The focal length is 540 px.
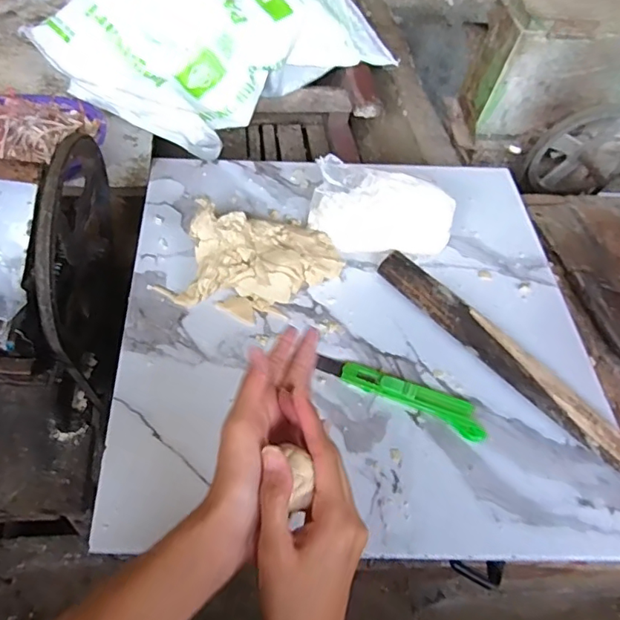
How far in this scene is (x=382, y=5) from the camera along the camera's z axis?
1.47m

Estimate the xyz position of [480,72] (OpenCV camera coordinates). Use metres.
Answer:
(0.318, -0.453, 1.052)

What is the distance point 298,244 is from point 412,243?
135mm

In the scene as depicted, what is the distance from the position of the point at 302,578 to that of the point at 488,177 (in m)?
0.63

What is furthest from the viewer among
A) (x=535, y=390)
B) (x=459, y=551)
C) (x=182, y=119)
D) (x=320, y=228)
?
(x=182, y=119)

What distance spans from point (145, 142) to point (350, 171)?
582 millimetres

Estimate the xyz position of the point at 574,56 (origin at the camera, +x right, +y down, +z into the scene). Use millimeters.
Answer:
(451, -440, 977)

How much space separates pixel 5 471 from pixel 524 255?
0.70 m

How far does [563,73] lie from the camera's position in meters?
1.00

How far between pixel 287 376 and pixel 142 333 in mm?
242

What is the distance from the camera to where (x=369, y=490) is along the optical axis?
0.50 meters

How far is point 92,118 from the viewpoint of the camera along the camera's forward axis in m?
0.96

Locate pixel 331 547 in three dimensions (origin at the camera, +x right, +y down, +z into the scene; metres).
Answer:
(0.010, 0.126, 0.297)

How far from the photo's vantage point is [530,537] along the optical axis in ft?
1.63

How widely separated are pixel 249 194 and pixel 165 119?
1.299 ft

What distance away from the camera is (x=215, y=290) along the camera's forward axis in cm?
58.9

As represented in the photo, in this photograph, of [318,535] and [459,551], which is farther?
[459,551]

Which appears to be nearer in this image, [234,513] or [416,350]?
[234,513]

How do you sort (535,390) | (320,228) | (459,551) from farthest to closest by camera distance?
1. (320,228)
2. (535,390)
3. (459,551)

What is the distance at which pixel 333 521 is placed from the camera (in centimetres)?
30.2

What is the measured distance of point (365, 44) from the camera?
1.18m

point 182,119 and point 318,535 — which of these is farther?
point 182,119

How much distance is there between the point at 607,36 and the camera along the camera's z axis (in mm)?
951
